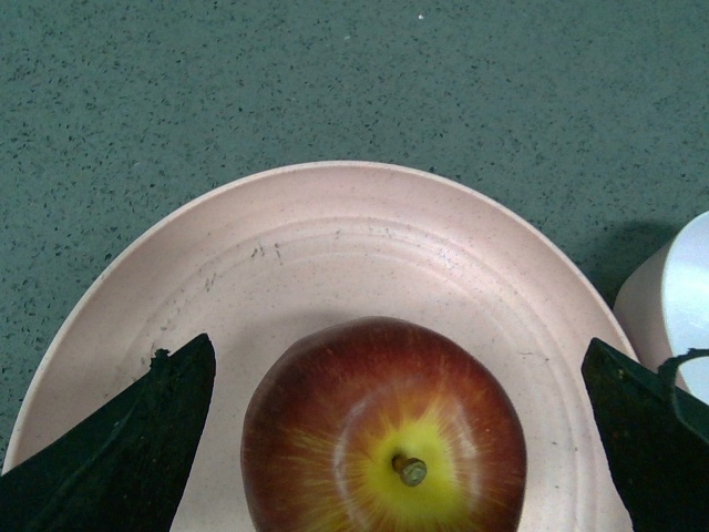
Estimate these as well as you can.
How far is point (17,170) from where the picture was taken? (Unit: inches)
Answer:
7.4
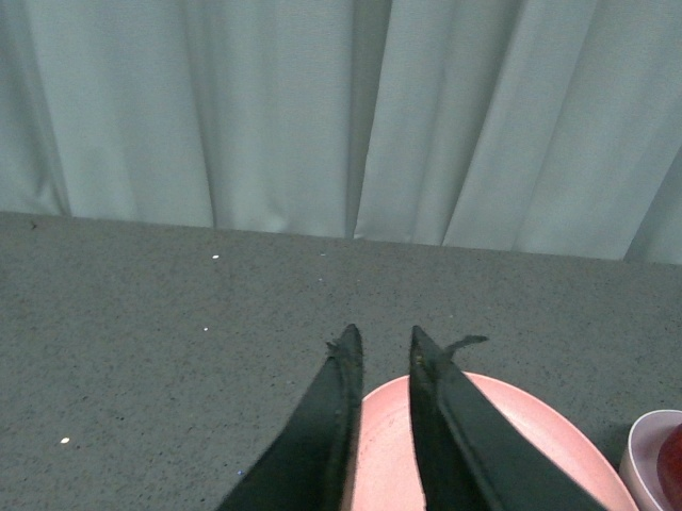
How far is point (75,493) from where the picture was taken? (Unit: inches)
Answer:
12.1
